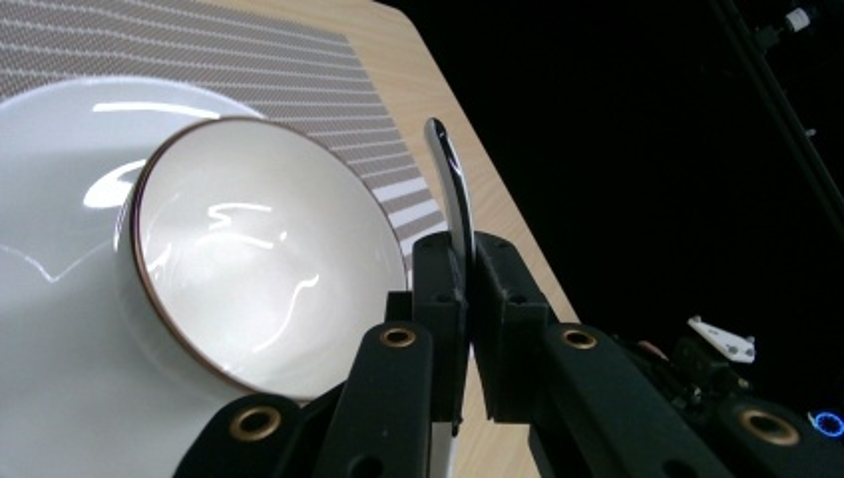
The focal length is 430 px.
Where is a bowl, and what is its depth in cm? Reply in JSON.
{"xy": [259, 269], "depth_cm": 20.7}
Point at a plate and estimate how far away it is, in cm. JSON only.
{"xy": [100, 419], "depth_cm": 14.7}
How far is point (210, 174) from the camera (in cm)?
17.6
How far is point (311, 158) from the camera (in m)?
0.197
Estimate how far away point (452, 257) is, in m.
0.097
